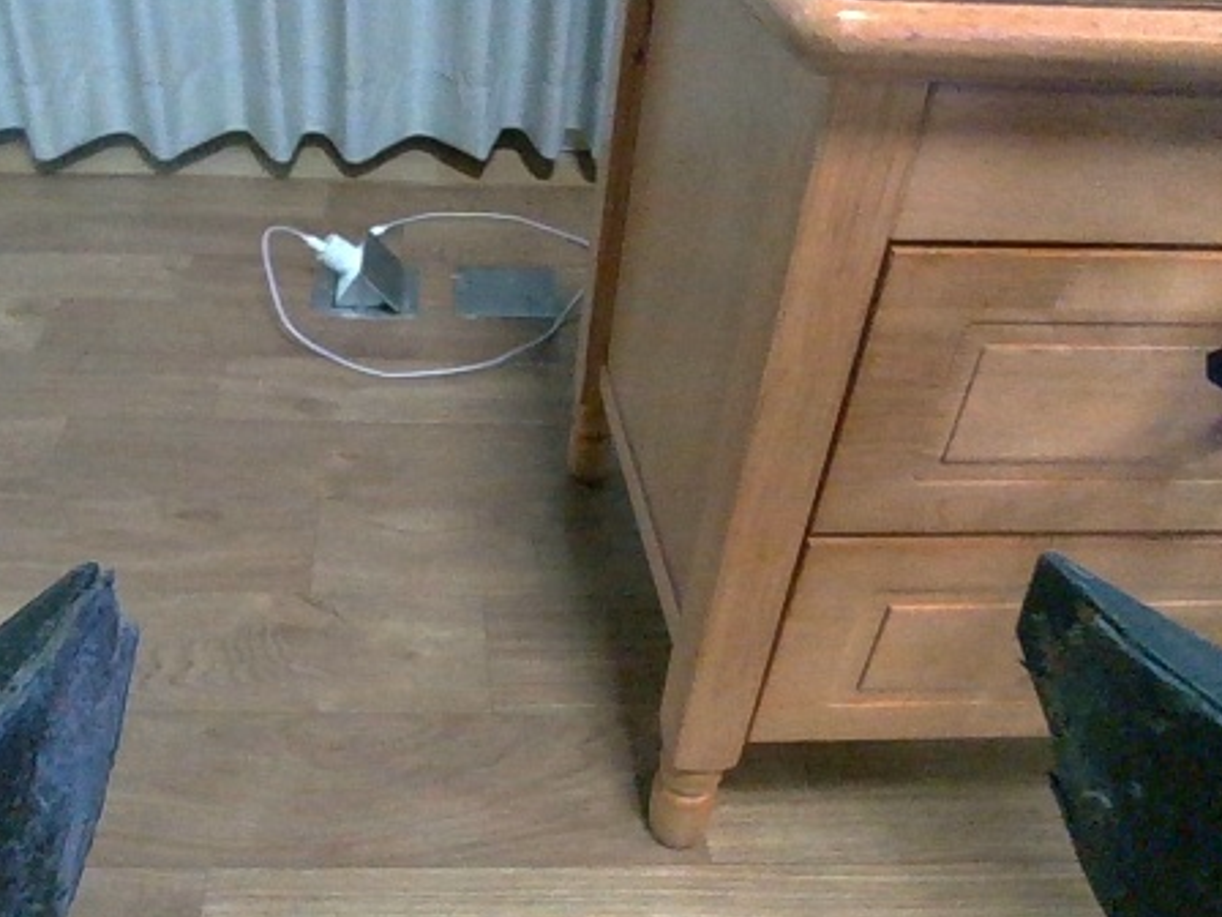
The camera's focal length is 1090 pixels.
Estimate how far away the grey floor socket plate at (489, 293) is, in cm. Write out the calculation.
Real size ~ 11.5 cm
Edges: (456, 293), (557, 293)
Size in the image = 557 - 456 = 101 px
Distance from the camera = focal length * real size / size in the image = 1090 * 11.5 / 101 = 124.1 cm
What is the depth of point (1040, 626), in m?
0.098
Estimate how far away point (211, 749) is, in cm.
72.0
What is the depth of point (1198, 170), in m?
0.402
